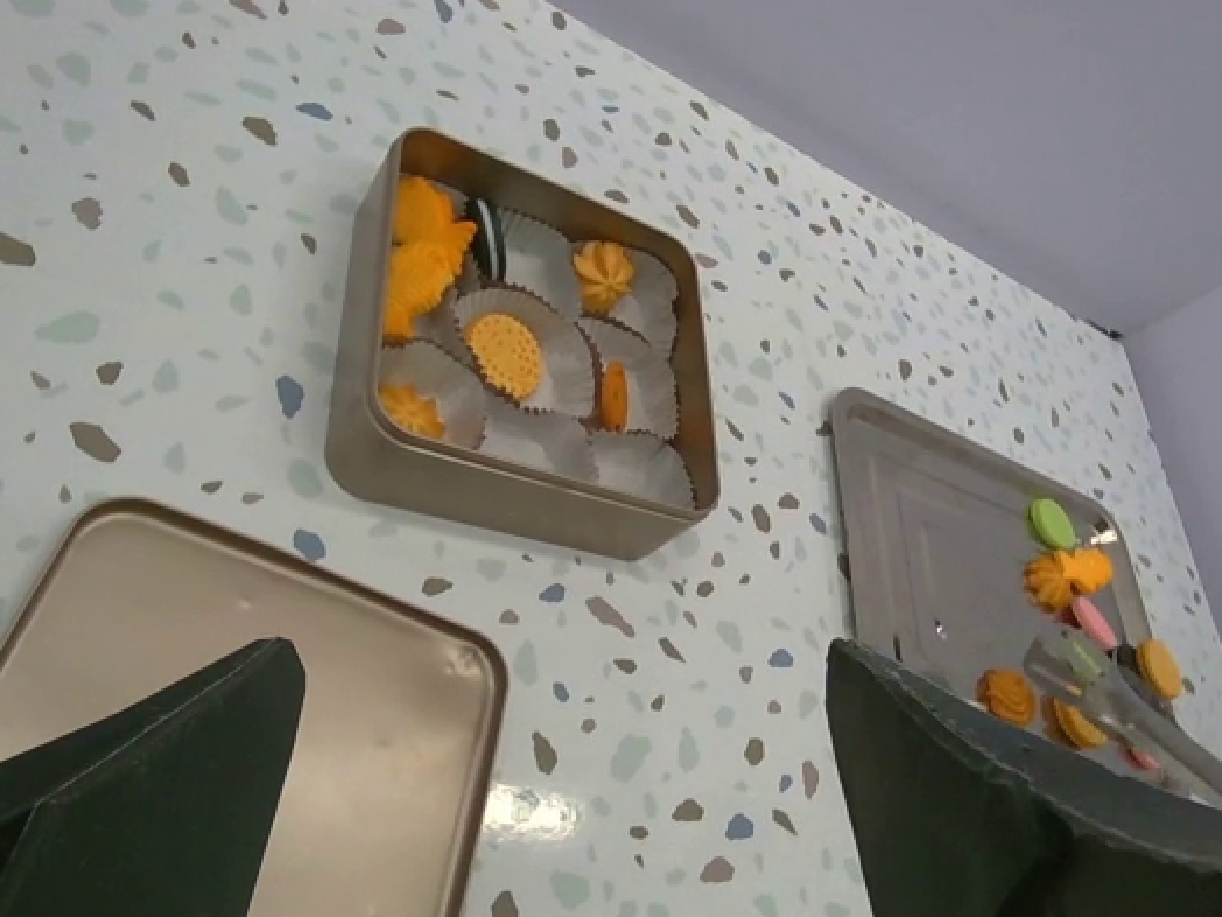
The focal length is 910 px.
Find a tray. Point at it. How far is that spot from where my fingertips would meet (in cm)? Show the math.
Where the fingertips would meet: at (559, 657), depth ≈ 14.8 cm
Tray: at (378, 463), depth ≈ 38.3 cm
Forward = object depth − fingertip depth = 38.3 − 14.8 = 23.5 cm
Right of the fingertips ≈ -8.9 cm
Down from the fingertips ≈ -4.3 cm
Distance = √(forward² + right² + down²) = √(23.5² + (-8.9)² + (-4.3)²) = 25.5 cm
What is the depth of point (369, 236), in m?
0.431
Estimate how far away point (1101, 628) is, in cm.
69.6
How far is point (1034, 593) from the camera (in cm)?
69.0
